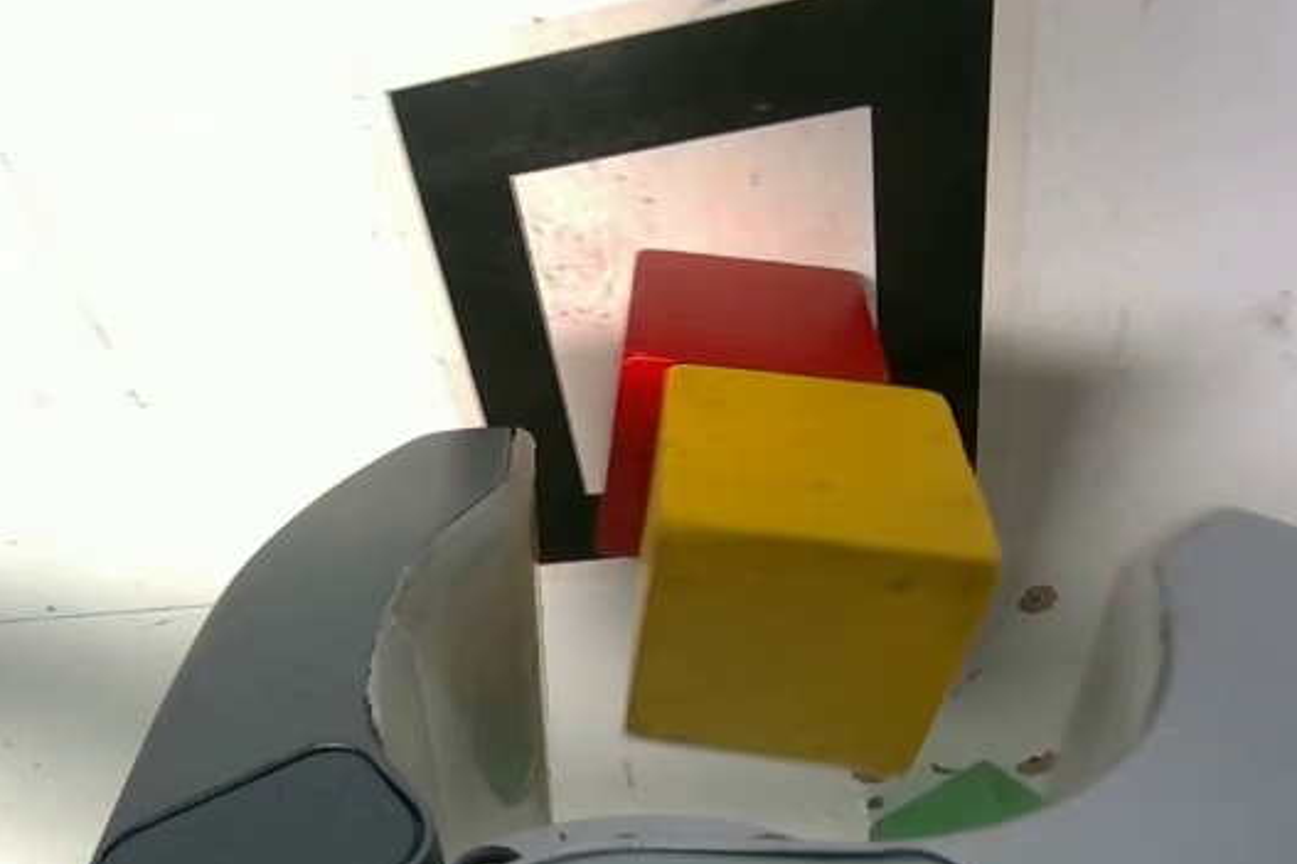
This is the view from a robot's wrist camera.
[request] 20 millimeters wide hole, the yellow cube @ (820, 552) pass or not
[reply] No
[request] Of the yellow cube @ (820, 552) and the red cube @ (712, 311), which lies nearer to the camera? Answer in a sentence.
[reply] The closer one is the yellow cube.
